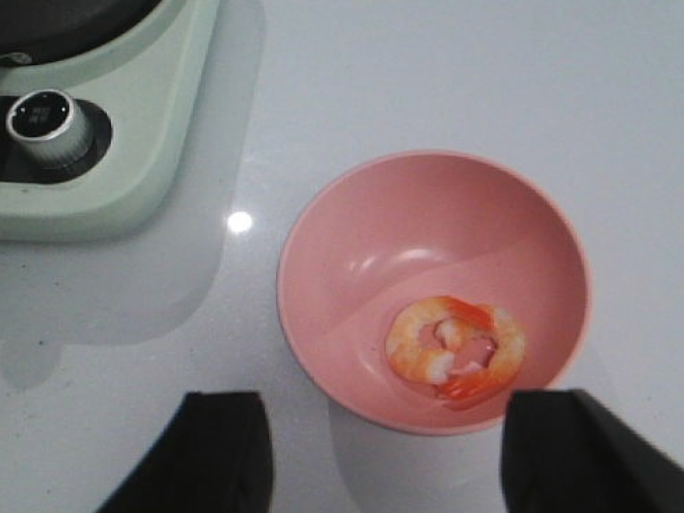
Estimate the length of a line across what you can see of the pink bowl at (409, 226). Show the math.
Real span ~ 13.3 cm
Opposite edges: (309, 374), (554, 207)
Span in pixels = sqrt((554 - 309)**2 + (374 - 207)**2) = 297 px
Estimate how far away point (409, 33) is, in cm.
44.5
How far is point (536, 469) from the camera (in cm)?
9.5
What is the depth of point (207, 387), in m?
0.336
